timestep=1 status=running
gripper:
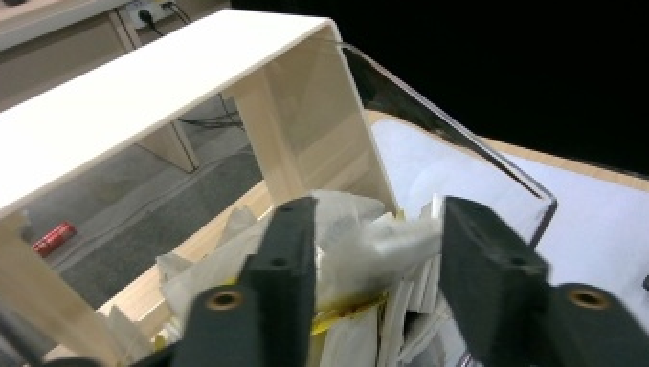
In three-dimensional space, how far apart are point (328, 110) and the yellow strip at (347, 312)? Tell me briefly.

My estimate is 9.7 cm.

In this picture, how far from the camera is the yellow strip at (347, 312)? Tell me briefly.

It's roughly 11.5 cm from the lens.

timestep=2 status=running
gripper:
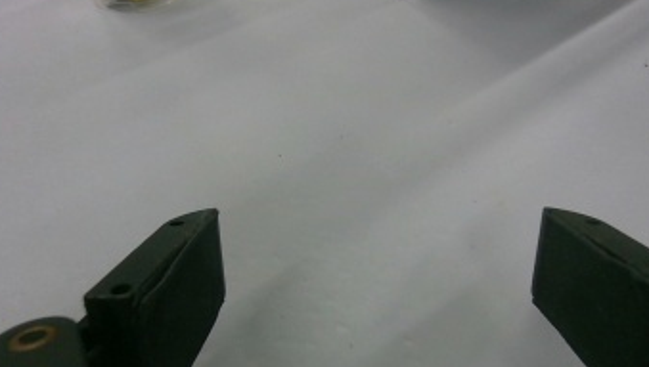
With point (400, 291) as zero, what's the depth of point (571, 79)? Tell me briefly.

That's about 4.9 cm.

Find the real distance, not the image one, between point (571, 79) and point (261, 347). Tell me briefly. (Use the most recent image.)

About 15.9 cm, straight-line.

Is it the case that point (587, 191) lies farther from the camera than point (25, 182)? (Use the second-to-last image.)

yes

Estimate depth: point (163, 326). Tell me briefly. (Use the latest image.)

It's roughly 6.9 cm from the lens.

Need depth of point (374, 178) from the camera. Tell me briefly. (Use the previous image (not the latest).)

The depth is 18.9 cm.

